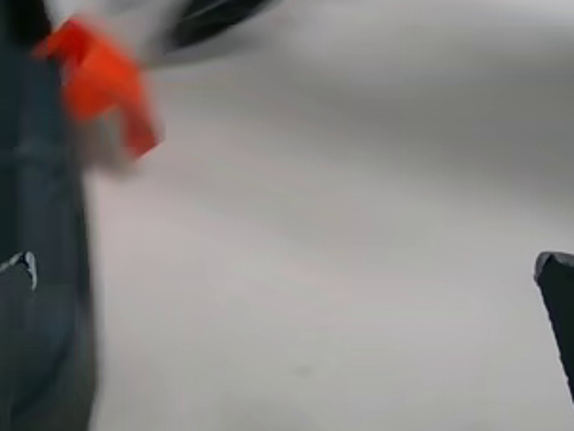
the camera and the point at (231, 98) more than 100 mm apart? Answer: Yes
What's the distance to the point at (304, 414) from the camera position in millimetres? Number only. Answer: 179
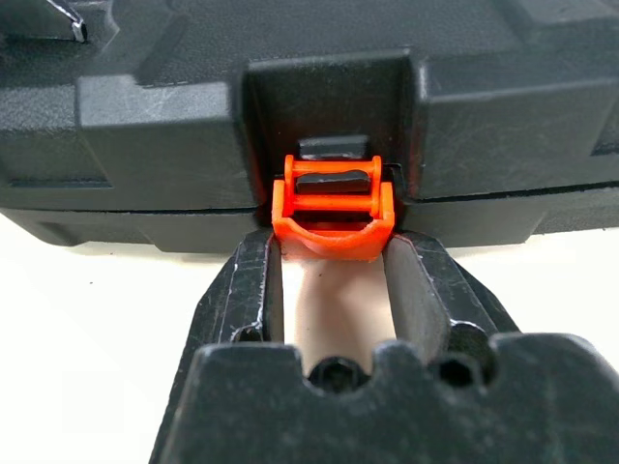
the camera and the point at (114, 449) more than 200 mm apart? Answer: No
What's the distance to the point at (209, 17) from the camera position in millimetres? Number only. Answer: 103
